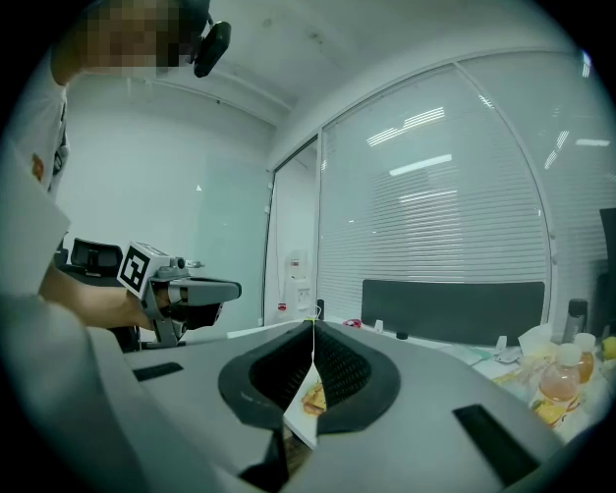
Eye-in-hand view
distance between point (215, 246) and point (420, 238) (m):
1.79
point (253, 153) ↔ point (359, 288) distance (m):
2.14
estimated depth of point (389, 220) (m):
0.70
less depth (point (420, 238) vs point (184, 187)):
point (420, 238)
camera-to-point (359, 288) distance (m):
0.78
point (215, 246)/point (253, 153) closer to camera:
point (215, 246)
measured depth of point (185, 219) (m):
1.35
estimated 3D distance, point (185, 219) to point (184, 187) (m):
0.39
